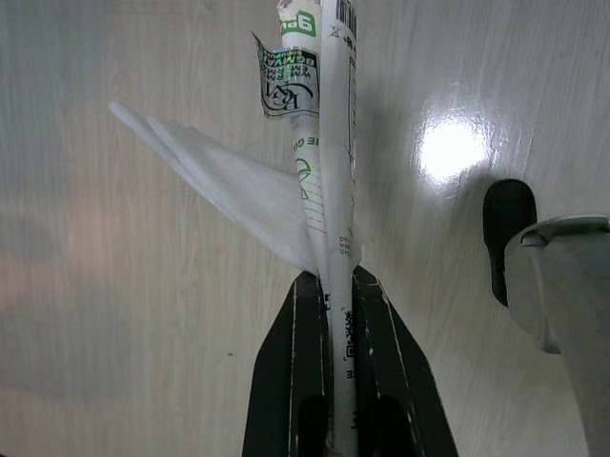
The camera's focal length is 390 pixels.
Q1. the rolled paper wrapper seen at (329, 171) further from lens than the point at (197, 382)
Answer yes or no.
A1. No

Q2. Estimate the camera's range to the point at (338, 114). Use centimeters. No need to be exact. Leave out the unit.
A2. 10

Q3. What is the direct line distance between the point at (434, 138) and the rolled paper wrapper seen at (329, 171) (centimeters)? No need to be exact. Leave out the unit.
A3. 52

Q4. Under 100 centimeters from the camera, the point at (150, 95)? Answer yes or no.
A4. Yes

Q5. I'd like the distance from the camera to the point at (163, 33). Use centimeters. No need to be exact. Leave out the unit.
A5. 61

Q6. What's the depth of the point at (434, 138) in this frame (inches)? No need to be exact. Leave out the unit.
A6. 22

